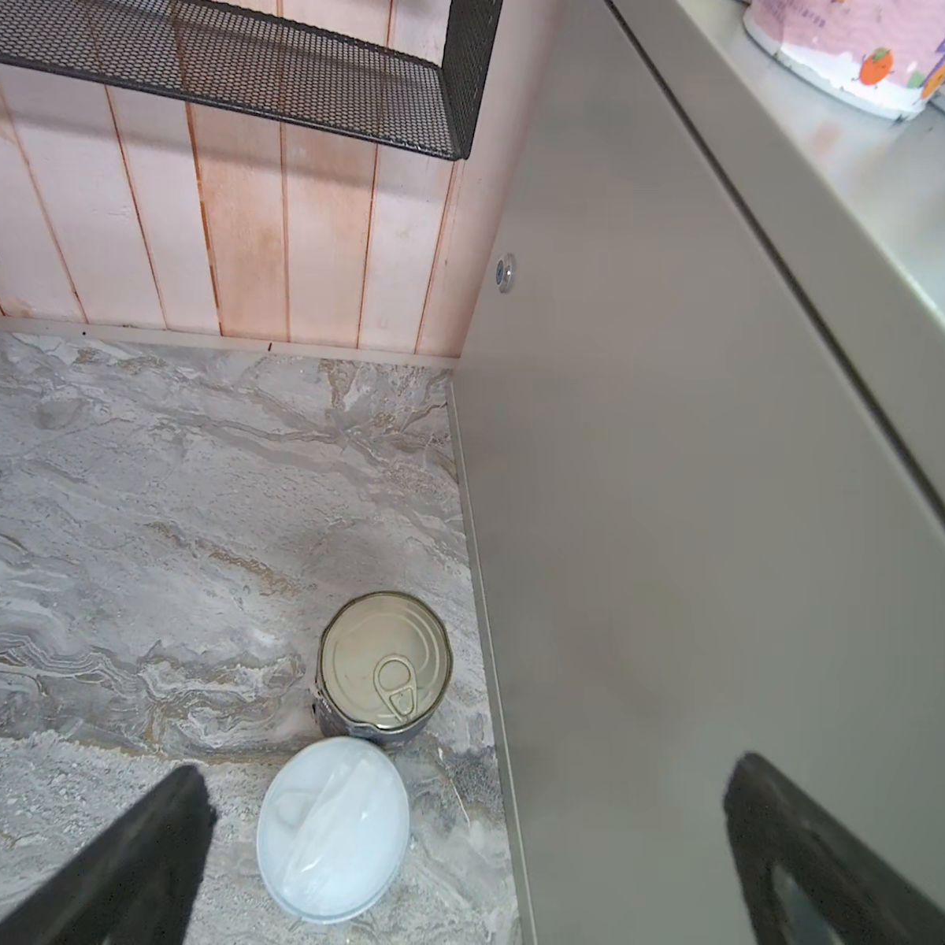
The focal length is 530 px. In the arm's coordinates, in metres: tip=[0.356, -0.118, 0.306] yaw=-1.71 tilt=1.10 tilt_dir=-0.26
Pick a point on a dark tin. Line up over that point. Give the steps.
Dark tin: at (385, 665)
Spot straight below the gripper: (366, 861)
Error right in the picture: about 0.001 m
Error up in the picture: about 0.083 m
Picture right, in the arm's axes = (cos(yaw), sin(yaw)) = (cos(-1.71), sin(-1.71)) = (-0.139, -0.990)
Picture up, in the arm's axes = (-sin(yaw), cos(yaw)) = (0.990, -0.139)
Move = error right * picture right + error up * picture up = 0.001 * (-0.139, -0.990) + 0.083 * (0.990, -0.139) = (0.082, -0.013) m
Goal = tip + move = (0.356, -0.118) + (0.082, -0.013) = (0.438, -0.131) m
Length of the move = sqrt(0.082^2 + (-0.013)^2) = 0.083 m
Lined up before moving (within 0.02 m)? 0.083 >= 0.02, so no
